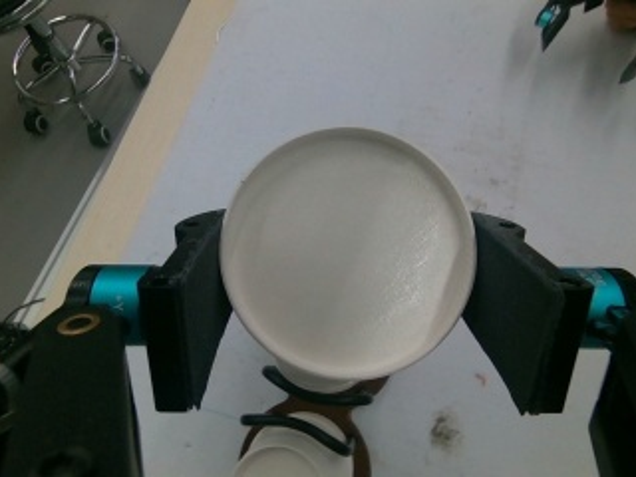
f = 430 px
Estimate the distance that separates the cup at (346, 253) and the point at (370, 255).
0.5 cm
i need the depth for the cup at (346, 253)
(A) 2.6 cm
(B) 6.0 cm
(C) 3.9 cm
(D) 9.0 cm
D
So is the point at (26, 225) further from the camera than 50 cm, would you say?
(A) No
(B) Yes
B
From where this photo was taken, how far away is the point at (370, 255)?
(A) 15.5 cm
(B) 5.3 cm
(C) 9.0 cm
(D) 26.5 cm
C
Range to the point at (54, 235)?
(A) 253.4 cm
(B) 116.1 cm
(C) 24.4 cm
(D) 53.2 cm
B
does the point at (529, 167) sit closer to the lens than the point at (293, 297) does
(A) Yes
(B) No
B
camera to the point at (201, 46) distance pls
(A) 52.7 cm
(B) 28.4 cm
A
